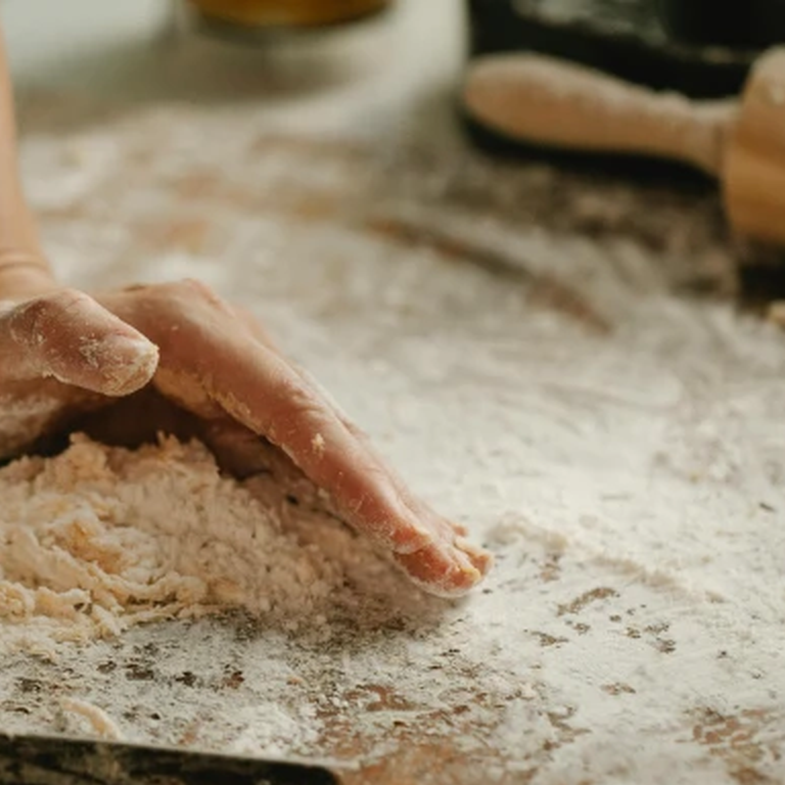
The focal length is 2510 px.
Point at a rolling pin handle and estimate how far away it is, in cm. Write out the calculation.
Location: (593, 111)
Endpoints: (465, 84), (728, 137)
Size in the image = sqrt((728 - 465)^2 + (137 - 84)^2) = 268 px
Real size: about 9.9 cm
Distance = focal length * real size / size in the image = 2510 * 9.9 / 268 = 92.7 cm
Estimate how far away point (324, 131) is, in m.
1.002
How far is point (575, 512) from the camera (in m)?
0.731
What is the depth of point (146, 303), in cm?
71.8
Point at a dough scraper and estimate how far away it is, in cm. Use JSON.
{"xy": [13, 767], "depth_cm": 62.7}
